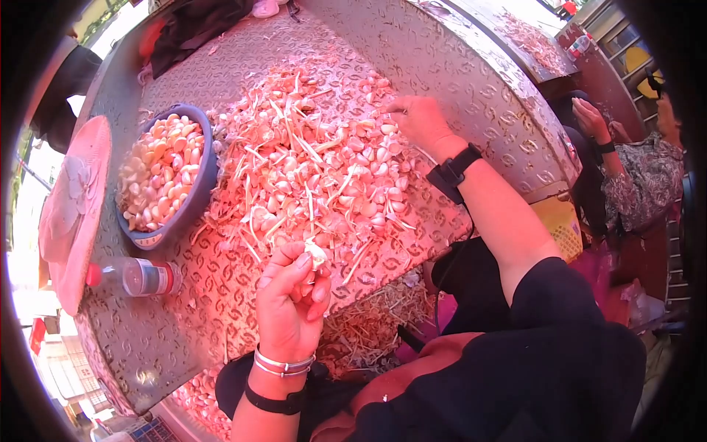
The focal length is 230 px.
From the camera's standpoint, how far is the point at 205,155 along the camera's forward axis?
11.39 inches

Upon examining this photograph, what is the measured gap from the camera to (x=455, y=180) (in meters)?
0.28

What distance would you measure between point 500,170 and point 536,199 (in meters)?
0.08

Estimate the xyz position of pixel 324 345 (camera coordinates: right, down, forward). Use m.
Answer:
(-0.091, 0.384, 0.682)

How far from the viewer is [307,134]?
0.40 m

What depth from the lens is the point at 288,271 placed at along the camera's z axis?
0.645 ft

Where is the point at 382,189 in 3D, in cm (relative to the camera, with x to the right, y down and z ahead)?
(5.2, -6.9, 38.5)

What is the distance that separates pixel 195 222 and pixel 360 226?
324mm

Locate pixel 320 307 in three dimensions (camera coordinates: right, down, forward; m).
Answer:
(-0.032, 0.078, 0.216)

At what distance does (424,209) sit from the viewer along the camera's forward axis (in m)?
0.40

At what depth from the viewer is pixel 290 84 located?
1.365ft

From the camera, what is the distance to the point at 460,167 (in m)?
0.26

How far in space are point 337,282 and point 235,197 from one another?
0.775 feet

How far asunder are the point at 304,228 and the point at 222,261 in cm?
17.4

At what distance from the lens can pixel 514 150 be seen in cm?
25.3

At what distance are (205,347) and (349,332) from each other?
432 millimetres

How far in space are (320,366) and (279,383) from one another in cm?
8.3

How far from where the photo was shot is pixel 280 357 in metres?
0.18
